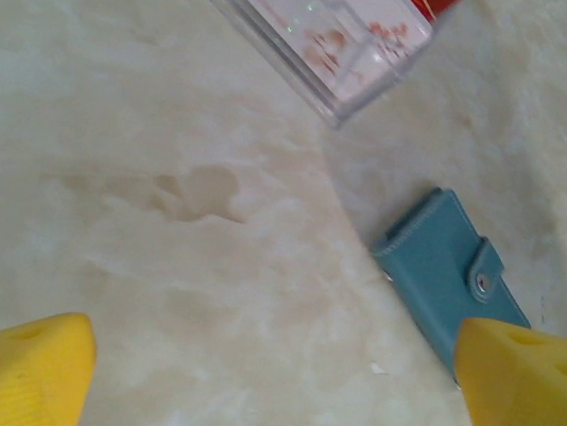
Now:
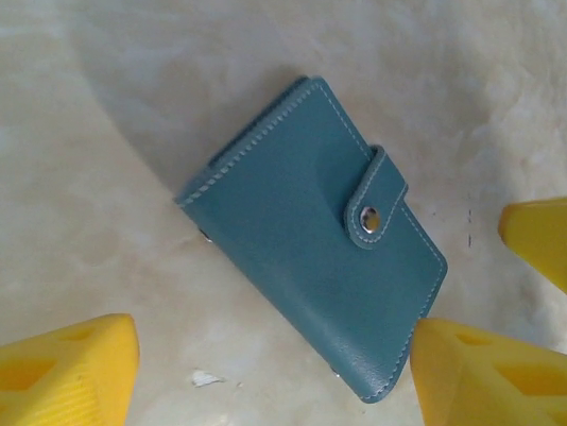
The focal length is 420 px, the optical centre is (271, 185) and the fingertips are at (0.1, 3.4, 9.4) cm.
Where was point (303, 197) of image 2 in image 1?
[443, 262]
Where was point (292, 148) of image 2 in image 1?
[437, 231]
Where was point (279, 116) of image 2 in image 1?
[431, 211]
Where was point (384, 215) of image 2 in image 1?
[491, 282]
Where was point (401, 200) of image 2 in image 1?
[500, 276]
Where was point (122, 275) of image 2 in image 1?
[340, 292]
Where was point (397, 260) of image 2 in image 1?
[499, 315]
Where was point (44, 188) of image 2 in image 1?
[309, 234]
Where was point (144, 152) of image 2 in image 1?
[353, 221]
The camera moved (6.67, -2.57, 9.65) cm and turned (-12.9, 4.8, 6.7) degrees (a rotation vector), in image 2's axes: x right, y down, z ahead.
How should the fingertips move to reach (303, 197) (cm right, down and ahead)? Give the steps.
Match in image 1: (443, 262)
Lens distortion: small
Without the rotation = (443, 262) rotated by (12.9, -4.8, -6.7) degrees = (404, 148)
Shift in x = 404 - 303 = 101 px
Pixels from centre = 404 - 271 = 133 px
Depth = (focal length * move right - pixels from centre * move ahead) / shift = (420 * 6.67 - 133 * 9.65) / 101 = (2801.4 - 1283.45) / 101 = 1517.95 / 101 = 15.0 cm
Right of the camera = (x - centre x) * depth / focal length = (303 - 271) * 15.0 / 420 = 1.1 cm
Down from the camera = (y - centre y) * depth / focal length = (197 - 185) * 15.0 / 420 = 0.4 cm
From the fingertips = (right, down, depth) - fingertips = (1.1, 0.4, 15.0) - (0.1, 3.4, 9.4) = (1.0, -3.0, 5.6) cm
Would the fingertips close on that exact spot? no
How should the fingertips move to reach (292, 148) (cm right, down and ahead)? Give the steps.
Match in image 1: (437, 231)
Lens distortion: small
Without the rotation = (437, 231) rotated by (12.9, -4.8, -6.7) degrees = (397, 119)
Shift in x = 397 - 292 = 105 px
Pixels from centre = 397 - 271 = 126 px
Depth = (focal length * move right - pixels from centre * move ahead) / shift = (420 * 6.67 - 126 * 9.65) / 105 = (2801.4 - 1215.9) / 105 = 1585.5 / 105 = 15.1 cm
Right of the camera = (x - centre x) * depth / focal length = (292 - 271) * 15.1 / 420 = 0.8 cm
Down from the camera = (y - centre y) * depth / focal length = (148 - 185) * 15.1 / 420 = -1.3 cm
From the fingertips = (right, down, depth) - fingertips = (0.8, -1.3, 15.1) - (0.1, 3.4, 9.4) = (0.7, -4.7, 5.7) cm
Would the fingertips close on that exact spot? no
